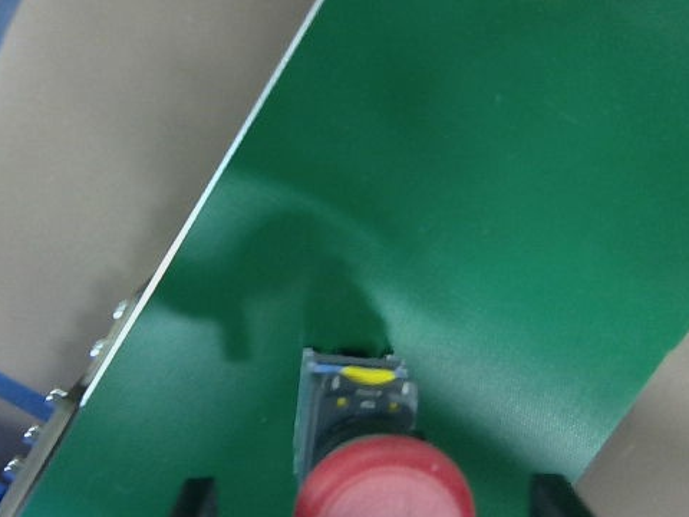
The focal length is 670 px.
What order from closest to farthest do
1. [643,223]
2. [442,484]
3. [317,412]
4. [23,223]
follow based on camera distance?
1. [442,484]
2. [317,412]
3. [643,223]
4. [23,223]

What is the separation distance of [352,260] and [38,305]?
14.4cm

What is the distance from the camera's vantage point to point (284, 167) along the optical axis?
0.190 meters

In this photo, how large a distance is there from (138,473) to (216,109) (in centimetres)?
13.6

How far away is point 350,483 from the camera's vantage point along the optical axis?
143 millimetres

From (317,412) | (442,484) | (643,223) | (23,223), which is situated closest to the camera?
(442,484)

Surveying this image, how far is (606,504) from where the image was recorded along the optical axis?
0.303 meters

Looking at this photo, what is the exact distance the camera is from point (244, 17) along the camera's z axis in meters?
0.251

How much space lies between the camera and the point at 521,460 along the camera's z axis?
212 mm

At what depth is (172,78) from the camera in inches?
9.97

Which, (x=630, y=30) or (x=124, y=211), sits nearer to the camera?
(x=630, y=30)

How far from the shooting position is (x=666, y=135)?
0.197 metres

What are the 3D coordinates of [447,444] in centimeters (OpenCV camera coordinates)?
(3.2, 5.8, 20.9)

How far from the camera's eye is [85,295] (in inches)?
10.45

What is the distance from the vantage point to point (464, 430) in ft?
0.685

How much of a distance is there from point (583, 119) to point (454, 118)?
3.7 centimetres

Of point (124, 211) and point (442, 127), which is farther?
point (124, 211)

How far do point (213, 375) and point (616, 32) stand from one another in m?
0.153

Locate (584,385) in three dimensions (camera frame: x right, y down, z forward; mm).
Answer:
(74, 39, 209)

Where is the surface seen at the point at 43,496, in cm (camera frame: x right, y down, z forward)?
(-9.3, 7.4, 20.2)

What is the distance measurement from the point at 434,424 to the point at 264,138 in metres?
0.101

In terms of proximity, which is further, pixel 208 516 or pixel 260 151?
pixel 260 151

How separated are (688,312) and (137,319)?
0.166 meters
